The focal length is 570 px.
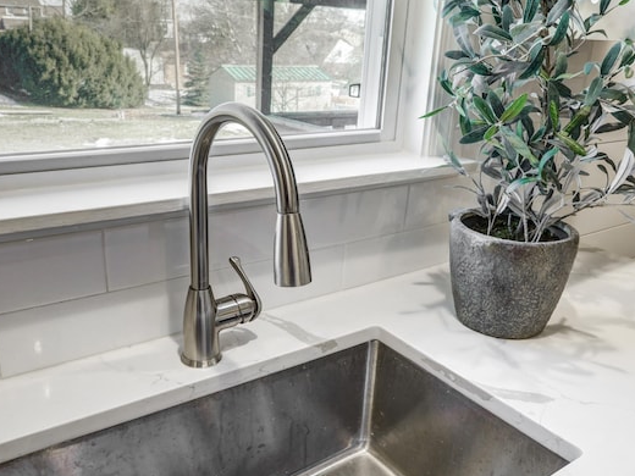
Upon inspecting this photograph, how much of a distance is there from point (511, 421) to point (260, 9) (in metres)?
0.78

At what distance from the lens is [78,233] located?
0.78 meters

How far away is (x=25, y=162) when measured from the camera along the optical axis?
32.4 inches

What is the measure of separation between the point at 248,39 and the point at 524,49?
46cm

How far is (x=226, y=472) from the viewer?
2.86 ft

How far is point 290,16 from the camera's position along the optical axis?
103cm

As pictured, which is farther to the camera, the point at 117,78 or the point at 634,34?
the point at 634,34

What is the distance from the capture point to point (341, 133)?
1.14 metres

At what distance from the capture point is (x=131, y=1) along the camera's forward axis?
2.81 ft

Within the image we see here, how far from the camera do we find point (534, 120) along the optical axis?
1.27 meters

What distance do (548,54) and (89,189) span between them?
0.74m

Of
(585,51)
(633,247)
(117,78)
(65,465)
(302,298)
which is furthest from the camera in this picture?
(633,247)

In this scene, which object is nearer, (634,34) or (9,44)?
(9,44)

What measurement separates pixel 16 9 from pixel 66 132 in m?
0.18

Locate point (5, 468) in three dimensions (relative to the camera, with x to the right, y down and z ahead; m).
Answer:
(-0.38, 0.28, 0.68)

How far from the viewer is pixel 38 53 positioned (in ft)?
2.65

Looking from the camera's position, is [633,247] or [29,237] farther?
[633,247]

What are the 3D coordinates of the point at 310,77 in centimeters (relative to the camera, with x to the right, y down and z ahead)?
(-1, -31, 109)

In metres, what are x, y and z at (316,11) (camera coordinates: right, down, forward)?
(0.00, -0.42, 1.05)

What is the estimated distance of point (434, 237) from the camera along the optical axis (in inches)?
47.7

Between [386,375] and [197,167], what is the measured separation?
19.4 inches

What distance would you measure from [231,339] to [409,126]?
594mm

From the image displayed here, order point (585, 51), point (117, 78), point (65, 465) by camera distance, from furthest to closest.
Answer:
point (585, 51) → point (117, 78) → point (65, 465)
